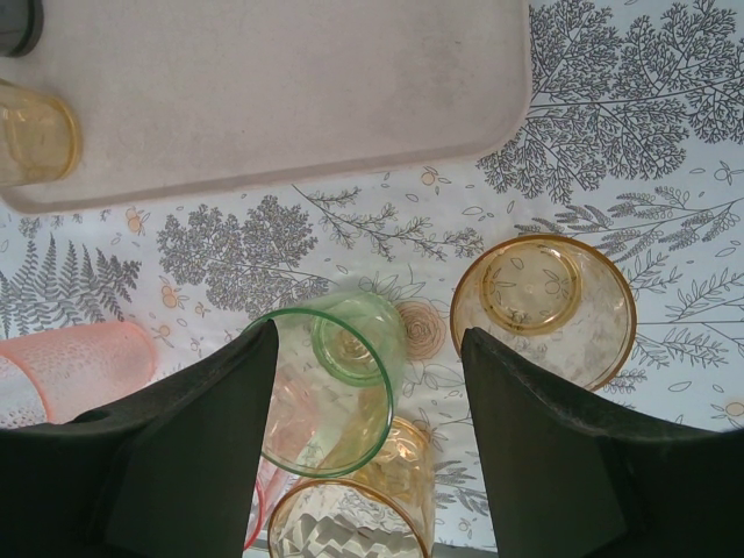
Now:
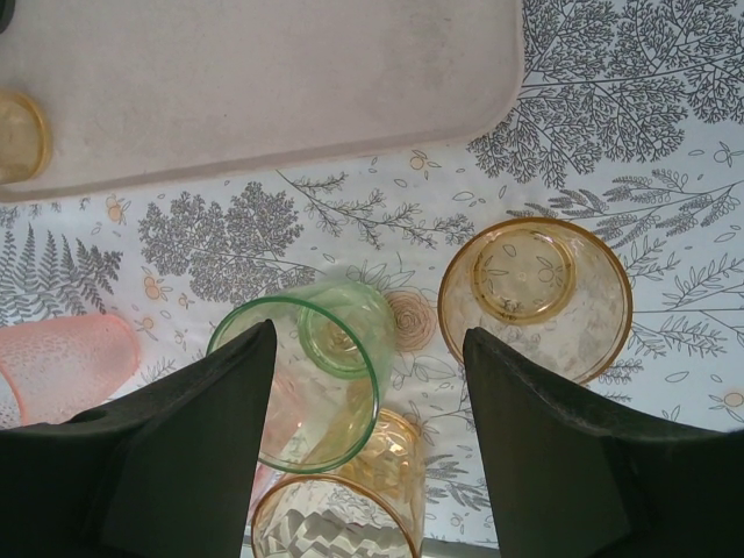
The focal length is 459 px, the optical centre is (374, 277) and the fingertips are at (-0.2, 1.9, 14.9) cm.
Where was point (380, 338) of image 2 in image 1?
[393, 348]
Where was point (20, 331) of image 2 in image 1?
[44, 339]
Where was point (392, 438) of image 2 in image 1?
[403, 445]
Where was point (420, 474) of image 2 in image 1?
[430, 480]
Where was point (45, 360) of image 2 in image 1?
[70, 367]
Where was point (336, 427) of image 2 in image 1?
[349, 433]
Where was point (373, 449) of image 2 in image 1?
[386, 455]
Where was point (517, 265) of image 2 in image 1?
[525, 277]
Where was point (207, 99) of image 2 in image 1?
[226, 116]
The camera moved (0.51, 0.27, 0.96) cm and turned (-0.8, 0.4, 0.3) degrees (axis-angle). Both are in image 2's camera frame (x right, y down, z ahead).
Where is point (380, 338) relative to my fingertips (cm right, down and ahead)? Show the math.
Match in image 1: (393, 348)
Lens distortion: small
Without the rotation = (393, 348) rotated by (0.8, -0.4, -0.3) degrees = (390, 341)
Parallax in x = 390 - 380 = 10 px
Pixels from centre = 390 - 374 = 16 px
Depth = (focal length * move right - pixels from centre * move ahead) / parallax = (459 * 0.51 - 16 * 0.96) / 10 = (234.09 - 15.36) / 10 = 218.73 / 10 = 21.9 cm
Right of the camera = (x - centre x) * depth / focal length = (380 - 374) * 21.9 / 459 = 0.3 cm
Down from the camera = (y - centre y) * depth / focal length = (338 - 277) * 21.9 / 459 = 2.9 cm
From the fingertips = (right, down, depth) - fingertips = (0.3, 2.9, 21.9) - (-0.2, 1.9, 14.9) = (0.5, 1.0, 7.0) cm
Between the fingers? no
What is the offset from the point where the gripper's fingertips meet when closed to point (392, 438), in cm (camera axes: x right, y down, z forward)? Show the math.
Match in image 1: (403, 445)
Lens distortion: small
Without the rotation = (403, 445) rotated by (0.8, -0.4, -0.3) degrees = (401, 438)
Parallax in x = 401 - 392 = 9 px, too small to triangulate
Estimated depth ≈ 26.0 cm
Right of the camera = (x - centre x) * depth / focal length = (392 - 374) * 26.0 / 459 = 1.0 cm
Down from the camera = (y - centre y) * depth / focal length = (438 - 277) * 26.0 / 459 = 9.1 cm
From the fingertips = (right, down, depth) - fingertips = (1.0, 9.1, 26.0) - (-0.2, 1.9, 14.9) = (1.2, 7.2, 11.1) cm
Between the fingers? no
